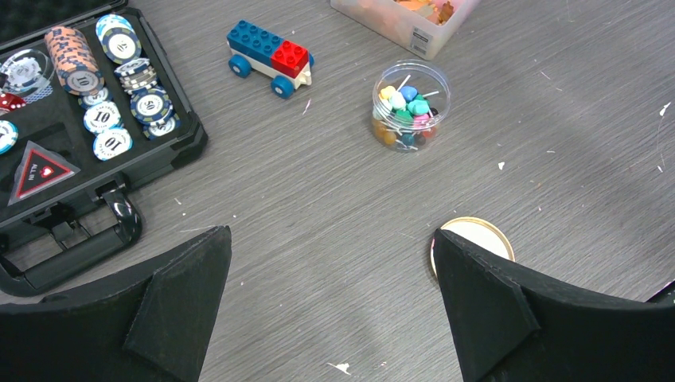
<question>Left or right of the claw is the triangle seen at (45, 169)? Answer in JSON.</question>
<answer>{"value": "left"}</answer>
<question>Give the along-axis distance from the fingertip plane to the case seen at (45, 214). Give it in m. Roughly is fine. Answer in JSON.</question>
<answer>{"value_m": 0.11}</answer>
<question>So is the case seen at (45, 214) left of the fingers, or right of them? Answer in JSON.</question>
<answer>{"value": "left"}</answer>
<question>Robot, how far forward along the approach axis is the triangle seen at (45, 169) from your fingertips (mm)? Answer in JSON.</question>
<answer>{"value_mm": 152}</answer>
